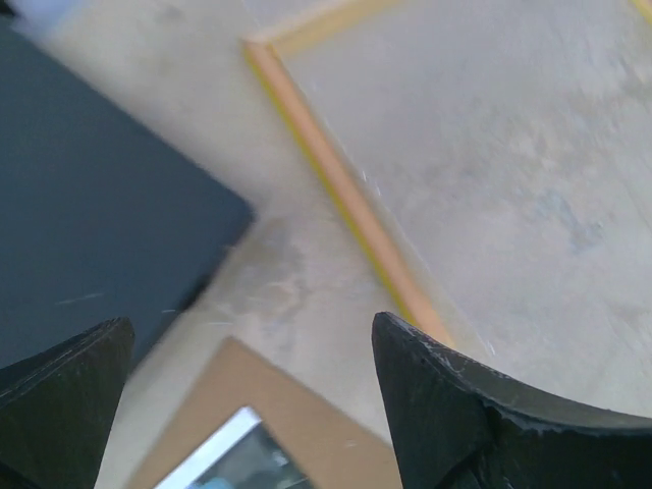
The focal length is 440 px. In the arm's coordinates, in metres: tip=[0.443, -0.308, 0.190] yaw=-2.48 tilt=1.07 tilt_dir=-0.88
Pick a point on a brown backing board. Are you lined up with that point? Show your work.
Brown backing board: pixel (342, 455)
Going straight down, the gripper lands at: (272, 340)
Error right in the image ≈ 0.050 m
Error up in the image ≈ -0.078 m
Image right, in the arm's axes = (cos(yaw), sin(yaw)) = (cos(-2.48), sin(-2.48)) = (-0.789, -0.614)
Image up, in the arm's axes = (-sin(yaw), cos(yaw)) = (0.614, -0.789)
Move = error right · image right + error up · image up = 0.050 · (-0.789, -0.614) + (-0.078) · (0.614, -0.789) = (-0.087, 0.031) m
Goal = tip + move = (0.443, -0.308) + (-0.087, 0.031) = (0.356, -0.277) m
Distance to move = √((-0.087)² + 0.031²) = 0.092 m
Lined up (within 0.02 m)? 0.092 ≥ 0.02, so no
